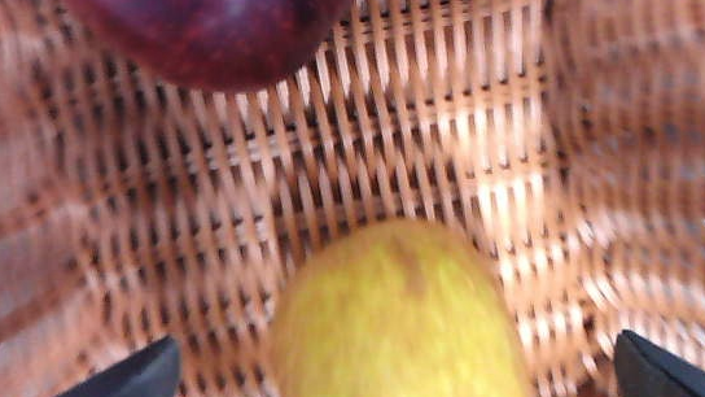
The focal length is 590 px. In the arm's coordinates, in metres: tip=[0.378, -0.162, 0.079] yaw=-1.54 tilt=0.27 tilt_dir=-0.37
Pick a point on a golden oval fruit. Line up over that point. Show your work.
Golden oval fruit: at (403, 370)
Where the gripper would land: (404, 349)
Gap right in the picture ≈ -0.001 m
Gap up in the picture ≈ -0.003 m
Picture right, in the arm's axes = (cos(yaw), sin(yaw)) = (cos(-1.54), sin(-1.54)) = (0.031, -1.000)
Picture up, in the arm's axes = (-sin(yaw), cos(yaw)) = (1.000, 0.031)
Move = gap right * picture right + gap up * picture up = -0.001 * (0.031, -1.000) + (-0.003) * (1.000, 0.031) = (-0.003, 0.001) m
Goal = tip + move = (0.378, -0.162) + (-0.003, 0.001) = (0.375, -0.161) m
Distance to move = sqrt((-0.003)^2 + 0.001^2) = 0.003 m
Lined up before moving (within 0.02 m)? 0.003 < 0.02, so yes
